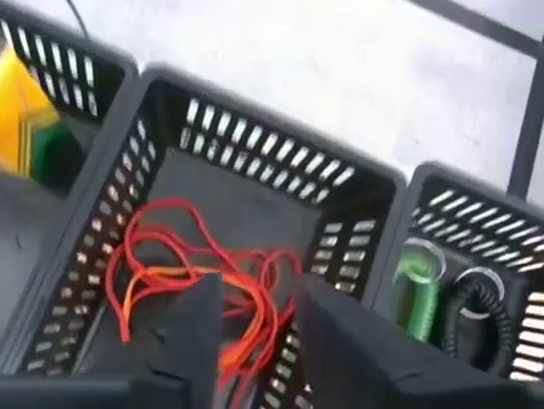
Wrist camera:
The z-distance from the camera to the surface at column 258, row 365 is 19.0 cm.
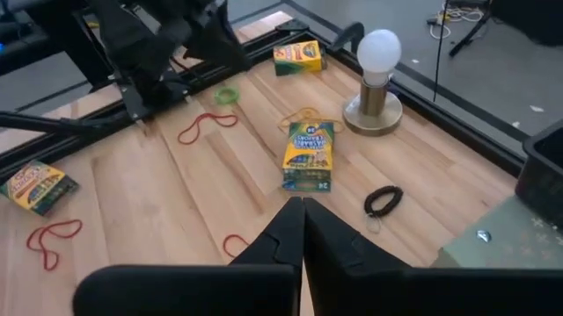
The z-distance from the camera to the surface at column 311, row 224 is 8.2 cm.
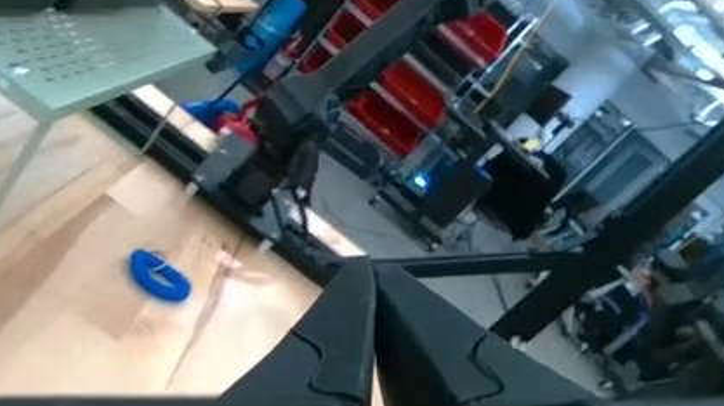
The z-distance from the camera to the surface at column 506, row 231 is 400.3 cm.
